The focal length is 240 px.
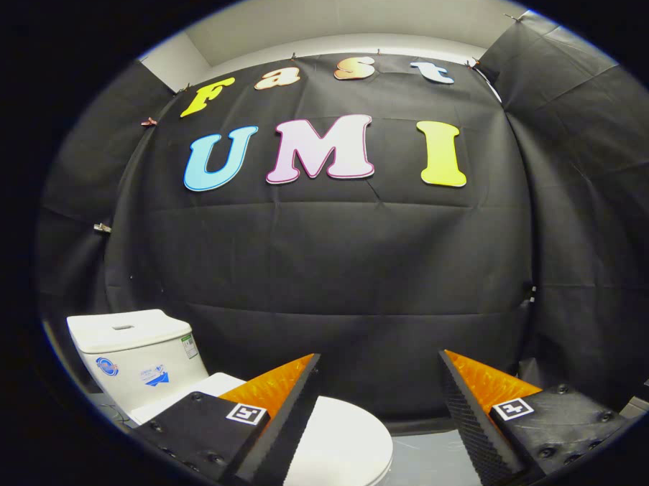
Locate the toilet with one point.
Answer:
(338, 451)

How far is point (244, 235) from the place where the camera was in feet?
2.453

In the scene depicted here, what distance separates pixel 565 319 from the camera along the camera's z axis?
37.6 cm

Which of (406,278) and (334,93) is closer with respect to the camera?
(406,278)

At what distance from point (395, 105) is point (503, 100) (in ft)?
1.743

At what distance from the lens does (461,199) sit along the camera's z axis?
663mm

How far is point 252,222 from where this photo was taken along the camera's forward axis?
75.2 cm

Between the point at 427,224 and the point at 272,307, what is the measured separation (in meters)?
0.560

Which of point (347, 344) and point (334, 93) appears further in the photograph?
point (334, 93)

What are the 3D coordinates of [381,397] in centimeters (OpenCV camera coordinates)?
(15.4, 57.8, 59.6)

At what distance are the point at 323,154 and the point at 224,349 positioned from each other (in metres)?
0.829

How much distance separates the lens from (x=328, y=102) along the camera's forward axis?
0.811 metres

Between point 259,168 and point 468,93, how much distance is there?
0.984 m

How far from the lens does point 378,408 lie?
0.590 m

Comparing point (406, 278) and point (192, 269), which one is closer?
point (406, 278)

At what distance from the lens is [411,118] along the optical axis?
0.739 m

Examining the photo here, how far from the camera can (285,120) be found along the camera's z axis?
819mm

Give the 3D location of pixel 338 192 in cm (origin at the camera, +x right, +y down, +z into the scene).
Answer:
(4.0, -18.5, 72.9)
